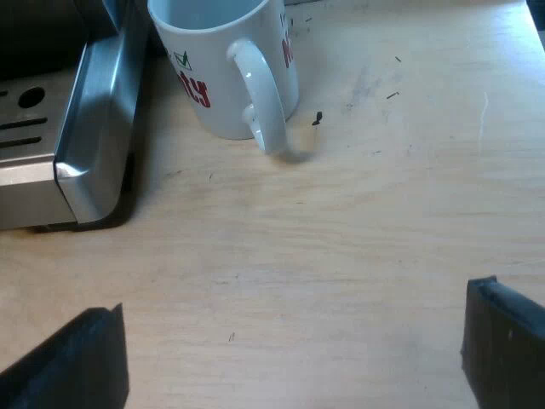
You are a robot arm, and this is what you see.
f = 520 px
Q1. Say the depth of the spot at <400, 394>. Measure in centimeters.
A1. It's roughly 26.2 centimeters from the lens.

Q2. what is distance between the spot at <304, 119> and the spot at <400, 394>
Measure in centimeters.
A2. Approximately 19.9 centimeters.

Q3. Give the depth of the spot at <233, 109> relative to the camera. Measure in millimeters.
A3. Depth: 346 millimeters.

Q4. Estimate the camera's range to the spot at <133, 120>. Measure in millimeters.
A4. The camera is 406 millimeters from the spot at <133, 120>.

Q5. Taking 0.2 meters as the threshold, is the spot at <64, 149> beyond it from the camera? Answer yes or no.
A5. yes

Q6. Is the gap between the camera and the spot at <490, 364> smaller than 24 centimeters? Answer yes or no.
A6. yes

